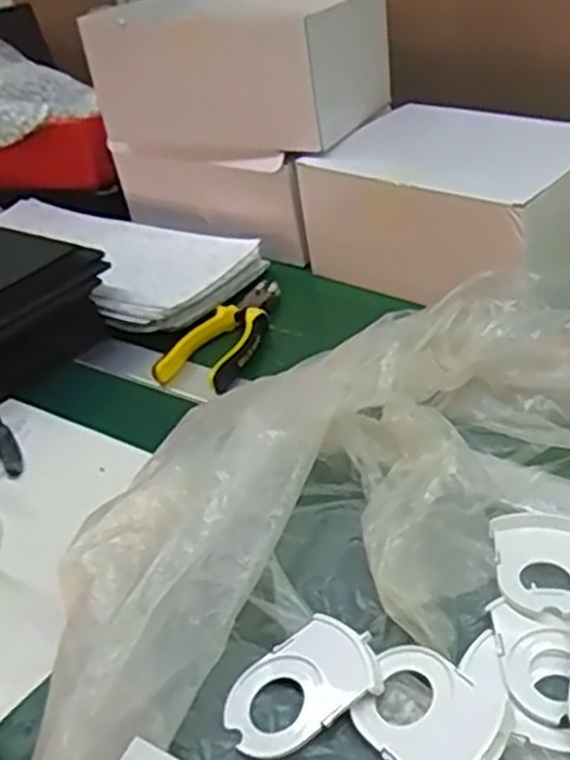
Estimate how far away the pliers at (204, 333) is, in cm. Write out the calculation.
Edge pixels: (162, 386), (275, 282)
Physical span parallel to the image plane ≈ 13.7 cm
Span in pixels = √((275 - 162)² + (386 - 282)²) = 154 px
Focal length ≈ 790 px
Depth = focal length × physical span / span in pixels = 790 × 13.7 / 154 = 70.3 cm
